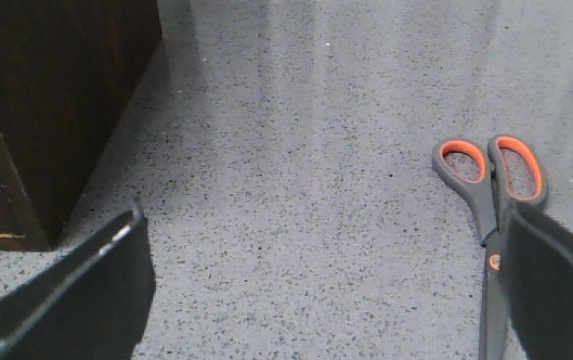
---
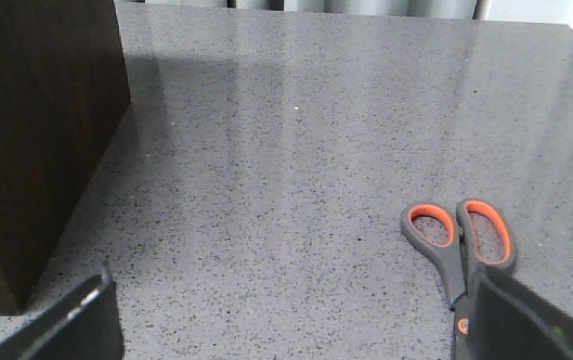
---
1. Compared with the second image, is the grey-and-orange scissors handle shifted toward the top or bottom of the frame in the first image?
Top.
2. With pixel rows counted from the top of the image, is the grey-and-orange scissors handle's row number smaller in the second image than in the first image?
No.
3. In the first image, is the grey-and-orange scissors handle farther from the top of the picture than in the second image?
No.
